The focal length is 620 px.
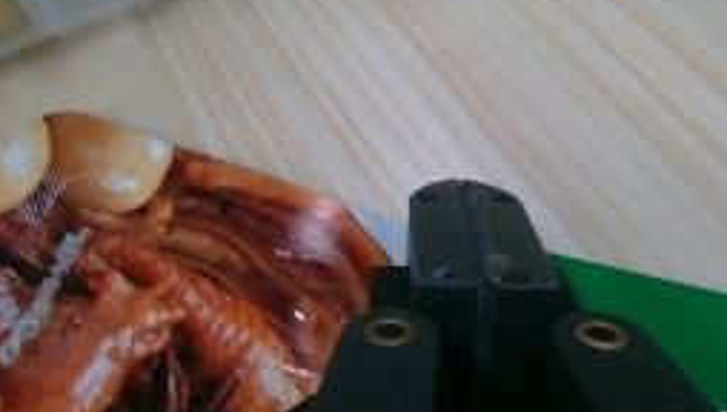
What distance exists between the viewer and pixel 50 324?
0.118 meters

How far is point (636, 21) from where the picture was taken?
153 mm

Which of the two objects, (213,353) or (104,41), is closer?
(213,353)

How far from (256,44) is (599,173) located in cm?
8.7

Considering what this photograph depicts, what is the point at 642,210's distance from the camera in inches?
4.94

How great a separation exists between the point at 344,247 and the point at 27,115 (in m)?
0.081

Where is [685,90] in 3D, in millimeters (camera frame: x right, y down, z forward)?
(76, -27, 141)

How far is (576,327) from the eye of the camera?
6.9cm

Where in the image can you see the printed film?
[121, 316]

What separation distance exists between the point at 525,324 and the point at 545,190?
62mm

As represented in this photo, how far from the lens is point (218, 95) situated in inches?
5.75

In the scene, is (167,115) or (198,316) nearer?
(198,316)

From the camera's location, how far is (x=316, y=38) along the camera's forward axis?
154mm

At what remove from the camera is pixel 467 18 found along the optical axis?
15.5 centimetres

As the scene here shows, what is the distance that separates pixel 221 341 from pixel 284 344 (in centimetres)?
1.2

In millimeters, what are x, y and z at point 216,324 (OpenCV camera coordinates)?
(-27, 22, 116)

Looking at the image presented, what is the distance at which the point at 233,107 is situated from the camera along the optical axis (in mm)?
144

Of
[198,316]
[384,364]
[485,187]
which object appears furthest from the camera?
[198,316]
